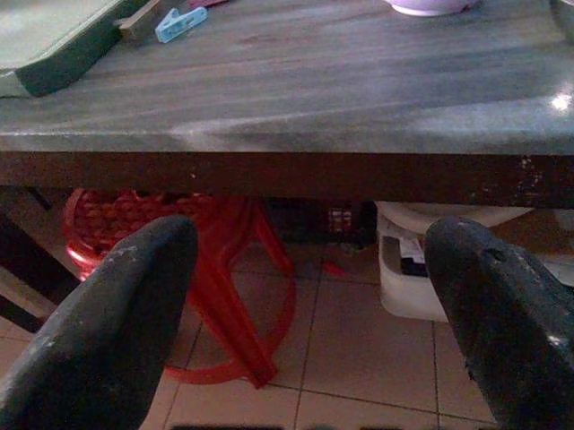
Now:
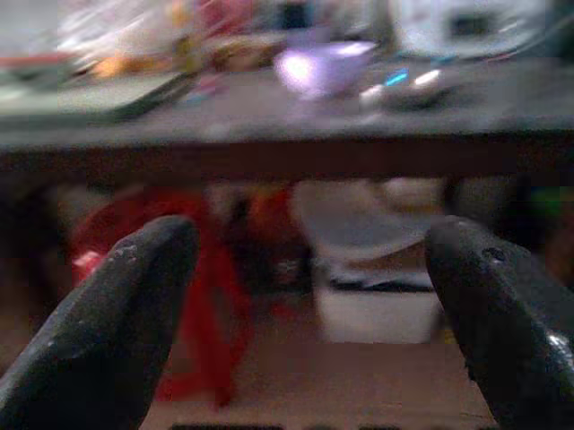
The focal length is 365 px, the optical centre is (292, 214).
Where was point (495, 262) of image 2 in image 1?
on the gripper
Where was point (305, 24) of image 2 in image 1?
out of view
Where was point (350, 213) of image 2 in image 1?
hidden
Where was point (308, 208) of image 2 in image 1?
hidden
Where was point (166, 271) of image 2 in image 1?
on the gripper
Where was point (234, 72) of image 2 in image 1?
out of view
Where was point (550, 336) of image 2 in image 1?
on the gripper
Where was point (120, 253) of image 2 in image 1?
on the gripper
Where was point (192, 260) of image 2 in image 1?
on the gripper
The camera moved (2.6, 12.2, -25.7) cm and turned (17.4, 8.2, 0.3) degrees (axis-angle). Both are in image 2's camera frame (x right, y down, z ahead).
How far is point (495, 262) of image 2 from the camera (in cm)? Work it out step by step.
Same point in image 1: it moves with the camera, so can't triangulate
Estimated depth ≈ 7.2 cm
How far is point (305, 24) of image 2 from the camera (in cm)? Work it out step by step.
Same point in image 1: out of view, so can't triangulate
Estimated depth ≈ 94.4 cm
